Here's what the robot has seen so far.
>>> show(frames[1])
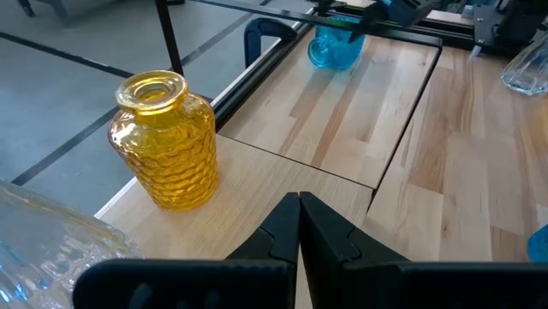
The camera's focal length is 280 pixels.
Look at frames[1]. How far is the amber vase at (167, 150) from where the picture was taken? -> About 0.183 m
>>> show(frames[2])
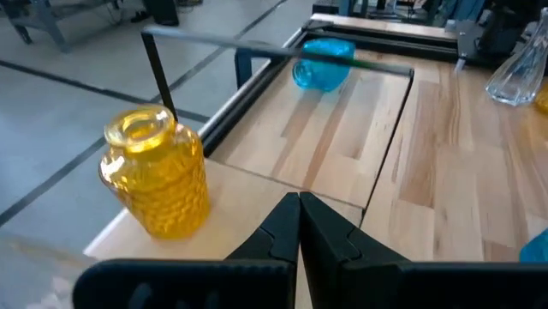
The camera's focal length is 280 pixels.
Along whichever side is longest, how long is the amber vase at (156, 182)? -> About 0.108 m
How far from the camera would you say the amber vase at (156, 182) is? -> About 0.188 m
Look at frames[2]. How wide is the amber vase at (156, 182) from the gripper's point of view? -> About 0.073 m
